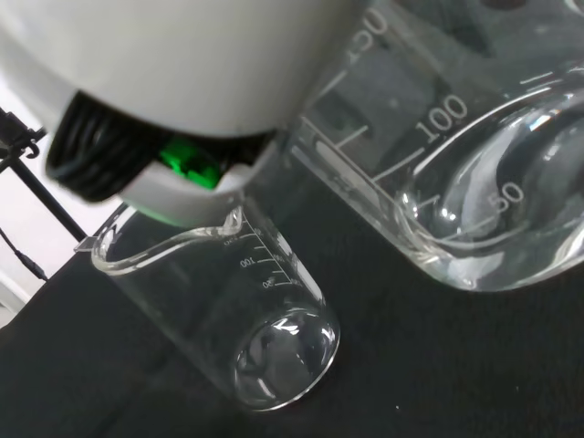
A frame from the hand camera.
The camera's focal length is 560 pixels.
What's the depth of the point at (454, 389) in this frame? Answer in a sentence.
The point at (454, 389) sits about 20.7 cm away.
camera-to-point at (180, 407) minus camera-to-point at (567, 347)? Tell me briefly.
By about 8.1 cm.
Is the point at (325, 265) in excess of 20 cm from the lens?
yes
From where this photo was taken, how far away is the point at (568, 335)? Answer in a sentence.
It's about 20.0 cm away.
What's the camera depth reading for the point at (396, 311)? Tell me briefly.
Roughly 25.1 cm from the viewpoint.
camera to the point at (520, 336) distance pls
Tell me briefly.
21.0 cm or so.
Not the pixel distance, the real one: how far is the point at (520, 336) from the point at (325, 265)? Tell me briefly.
Estimated: 11.8 cm.
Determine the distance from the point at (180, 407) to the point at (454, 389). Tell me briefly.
Close to 13.9 cm.
